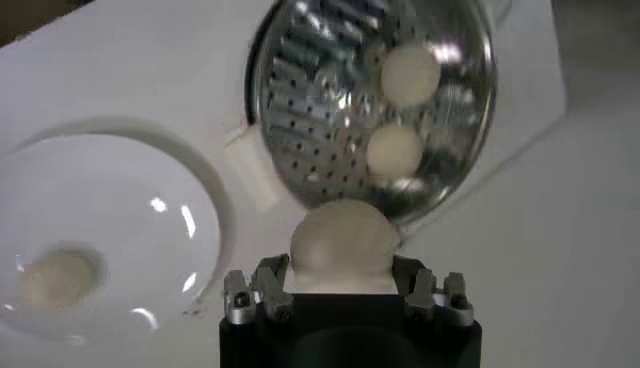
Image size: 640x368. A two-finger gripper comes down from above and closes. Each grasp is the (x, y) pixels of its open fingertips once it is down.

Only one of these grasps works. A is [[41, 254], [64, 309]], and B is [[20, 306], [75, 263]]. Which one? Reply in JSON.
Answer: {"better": "A", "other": "slips"}

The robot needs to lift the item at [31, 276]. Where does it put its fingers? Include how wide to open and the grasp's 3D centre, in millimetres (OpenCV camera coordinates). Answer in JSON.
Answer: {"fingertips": [[43, 254], [74, 306]], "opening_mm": 89, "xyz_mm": [-372, 132, 463]}

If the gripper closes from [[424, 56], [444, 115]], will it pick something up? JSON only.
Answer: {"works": false, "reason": "finger_hits_object"}

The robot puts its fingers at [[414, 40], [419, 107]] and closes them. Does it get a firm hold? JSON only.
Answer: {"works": true}

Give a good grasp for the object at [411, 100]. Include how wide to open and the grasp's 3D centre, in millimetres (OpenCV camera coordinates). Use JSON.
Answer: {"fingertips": [[405, 39], [407, 113]], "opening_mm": 90, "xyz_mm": [105, -140, 420]}

